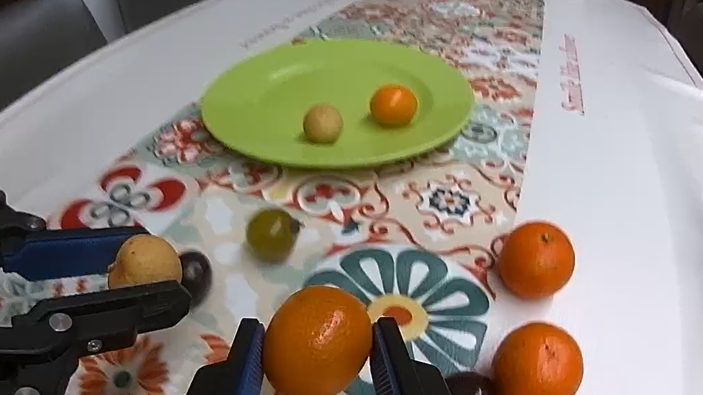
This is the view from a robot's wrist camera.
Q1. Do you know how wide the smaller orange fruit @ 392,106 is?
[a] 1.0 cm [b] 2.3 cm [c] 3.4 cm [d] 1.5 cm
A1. c

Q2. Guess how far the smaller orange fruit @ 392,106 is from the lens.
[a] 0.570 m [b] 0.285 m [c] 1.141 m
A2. b

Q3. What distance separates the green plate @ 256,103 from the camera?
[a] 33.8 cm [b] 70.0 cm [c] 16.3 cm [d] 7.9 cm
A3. a

